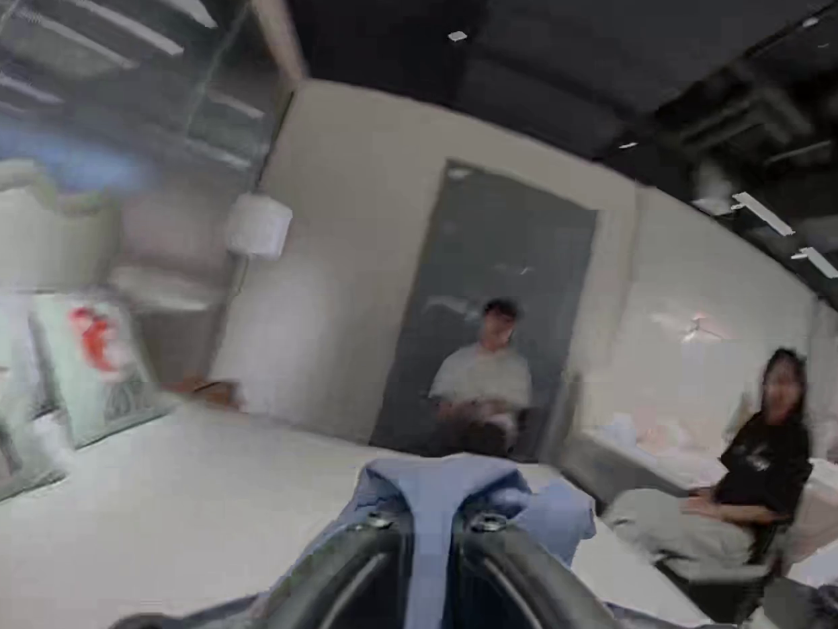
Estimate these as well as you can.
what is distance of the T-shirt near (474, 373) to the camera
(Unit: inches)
77.5 inches
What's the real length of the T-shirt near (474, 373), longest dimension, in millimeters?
500 millimeters
